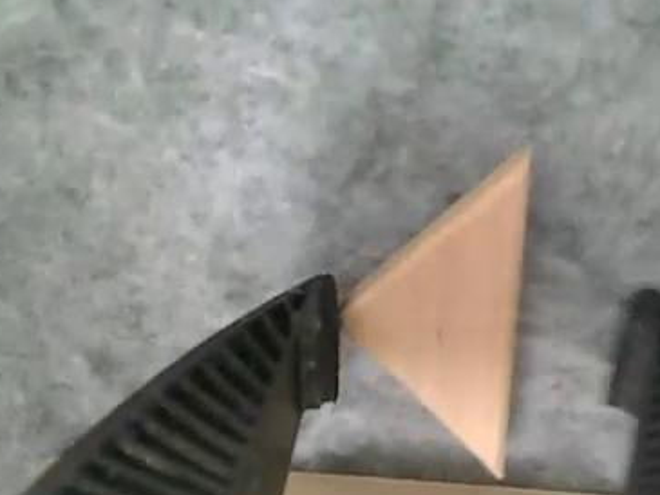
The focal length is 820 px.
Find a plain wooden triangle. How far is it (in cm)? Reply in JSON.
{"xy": [436, 313], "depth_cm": 11.5}
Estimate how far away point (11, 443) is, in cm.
13.4
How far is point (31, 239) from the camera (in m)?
0.124
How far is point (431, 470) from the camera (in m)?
0.129
